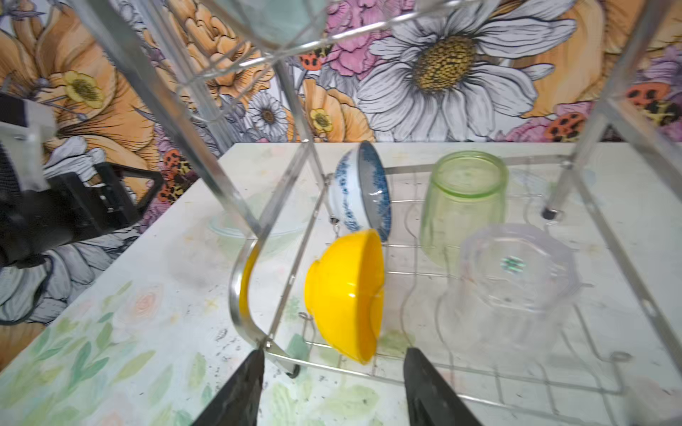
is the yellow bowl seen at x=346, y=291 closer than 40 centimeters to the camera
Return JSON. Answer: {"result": true}
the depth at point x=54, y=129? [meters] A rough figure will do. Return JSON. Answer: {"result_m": 0.46}
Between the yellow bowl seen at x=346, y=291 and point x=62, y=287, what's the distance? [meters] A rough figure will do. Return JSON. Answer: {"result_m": 0.66}
